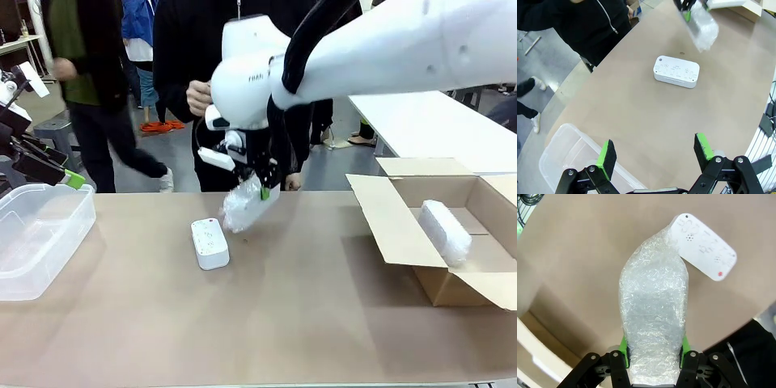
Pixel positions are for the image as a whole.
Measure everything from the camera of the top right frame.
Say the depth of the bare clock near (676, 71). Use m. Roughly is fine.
0.42 metres
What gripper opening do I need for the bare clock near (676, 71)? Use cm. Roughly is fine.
8 centimetres
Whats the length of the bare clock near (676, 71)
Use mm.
136 millimetres
